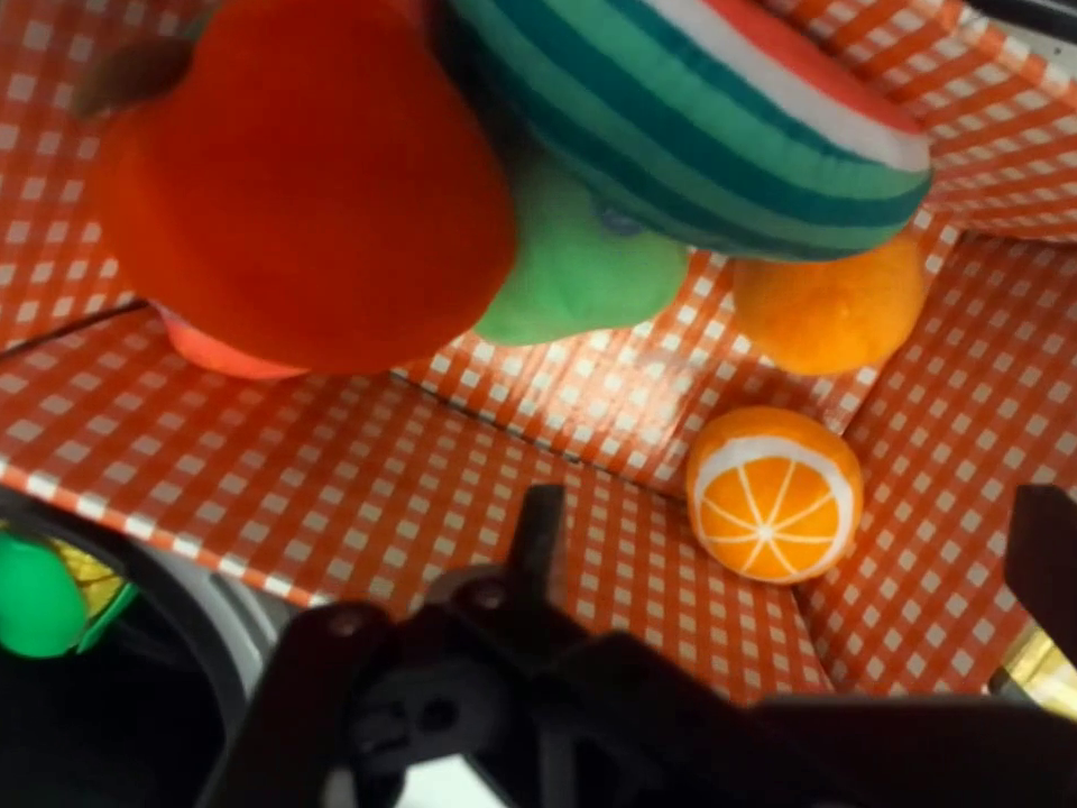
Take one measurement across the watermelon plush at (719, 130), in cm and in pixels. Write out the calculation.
True size ≈ 9.3 cm
Endpoints: (524, 130), (916, 130)
Size in the image = 916 - 524 = 392 px
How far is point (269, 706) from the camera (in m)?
0.093
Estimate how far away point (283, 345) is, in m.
0.155
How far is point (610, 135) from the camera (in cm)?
17.3
